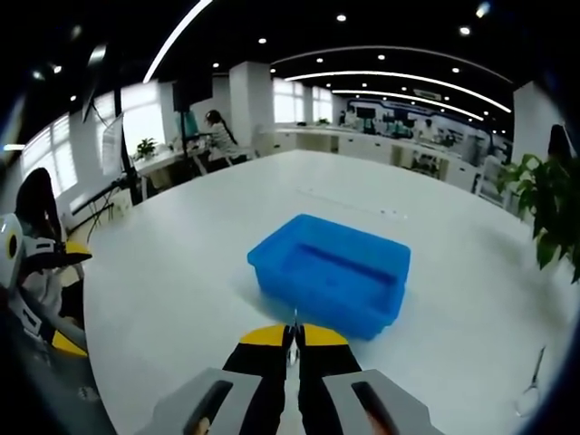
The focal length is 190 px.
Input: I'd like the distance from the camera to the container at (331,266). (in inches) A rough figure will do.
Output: 10
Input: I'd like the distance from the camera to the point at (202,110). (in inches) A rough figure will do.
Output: 141
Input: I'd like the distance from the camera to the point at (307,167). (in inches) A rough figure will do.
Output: 29
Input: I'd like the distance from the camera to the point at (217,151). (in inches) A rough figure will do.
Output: 82
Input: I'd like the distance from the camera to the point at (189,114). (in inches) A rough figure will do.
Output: 53
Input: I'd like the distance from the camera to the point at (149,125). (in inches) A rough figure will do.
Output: 114
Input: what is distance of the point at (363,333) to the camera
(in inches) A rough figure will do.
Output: 6
